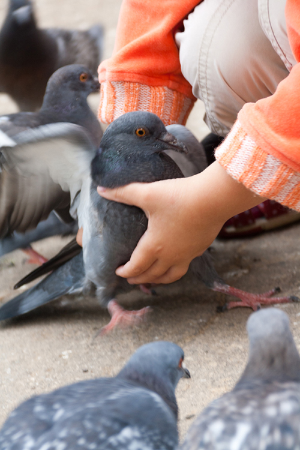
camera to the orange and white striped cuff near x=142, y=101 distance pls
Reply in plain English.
The distance between the lens and the orange and white striped cuff near x=142, y=101 is 19.7in.
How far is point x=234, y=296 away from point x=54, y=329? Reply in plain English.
The Euclidean distance from point x=234, y=296 to point x=54, y=329 measures 4.9in.
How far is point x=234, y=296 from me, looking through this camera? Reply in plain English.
The scene depth at point x=234, y=296 is 18.8in.
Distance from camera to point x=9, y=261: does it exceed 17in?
yes
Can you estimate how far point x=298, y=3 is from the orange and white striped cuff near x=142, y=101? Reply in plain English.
Point x=298, y=3 lies at a distance from the orange and white striped cuff near x=142, y=101 of about 6.1in.
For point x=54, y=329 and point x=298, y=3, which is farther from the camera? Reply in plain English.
Of point x=54, y=329 and point x=298, y=3, the one with the larger depth is point x=54, y=329.
